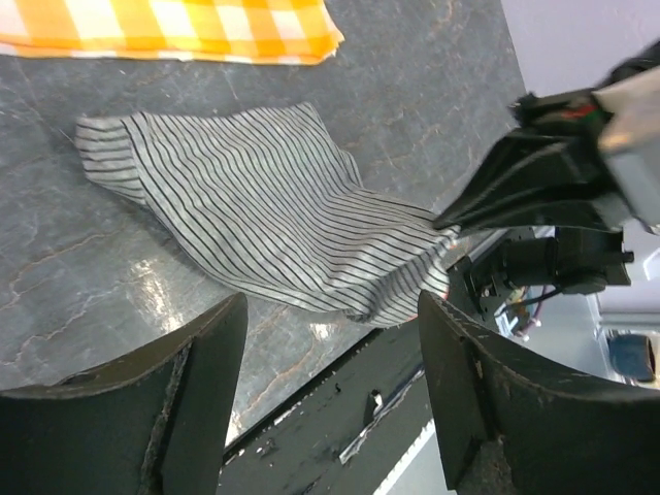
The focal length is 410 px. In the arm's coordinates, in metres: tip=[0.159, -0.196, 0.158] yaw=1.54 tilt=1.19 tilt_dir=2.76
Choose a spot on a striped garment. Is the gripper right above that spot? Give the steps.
Striped garment: pixel (255, 191)
Where the gripper would land: (183, 309)
Gap right in the picture ≈ 0.042 m
Gap up in the picture ≈ 0.086 m
Picture right, in the arm's axes = (cos(yaw), sin(yaw)) = (cos(1.54), sin(1.54)) = (0.031, 1.000)
Picture up, in the arm's axes = (-sin(yaw), cos(yaw)) = (-1.000, 0.031)
Move = gap right × picture right + gap up × picture up = 0.042 × (0.031, 1.000) + 0.086 × (-1.000, 0.031) = (-0.085, 0.045) m
Target = tip + move = (0.159, -0.196) + (-0.085, 0.045) = (0.074, -0.151) m
Distance to move = √((-0.085)² + 0.045²) = 0.096 m
Lined up (within 0.02 m)? 0.096 ≥ 0.02, so no
